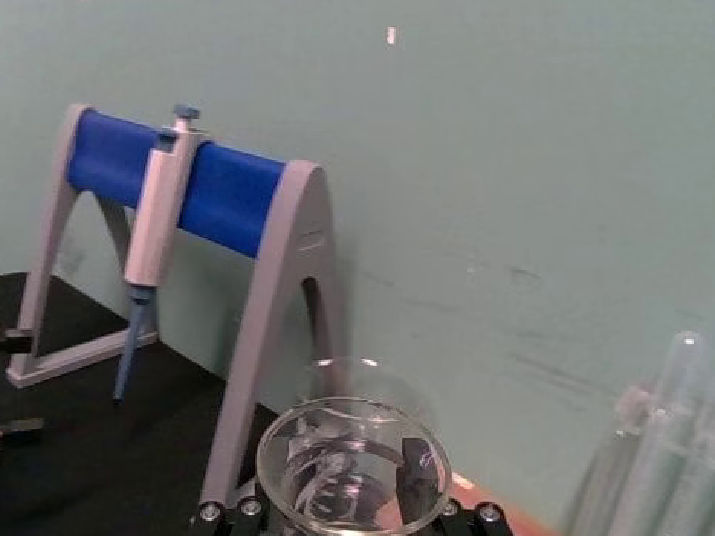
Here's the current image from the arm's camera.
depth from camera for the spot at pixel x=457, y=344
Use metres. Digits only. 0.46
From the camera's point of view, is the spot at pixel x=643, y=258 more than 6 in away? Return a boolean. true
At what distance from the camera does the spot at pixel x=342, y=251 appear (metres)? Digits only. 0.51
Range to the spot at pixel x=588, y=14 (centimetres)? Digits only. 36
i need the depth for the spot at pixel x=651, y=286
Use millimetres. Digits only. 368
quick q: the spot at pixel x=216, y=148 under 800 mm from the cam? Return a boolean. true
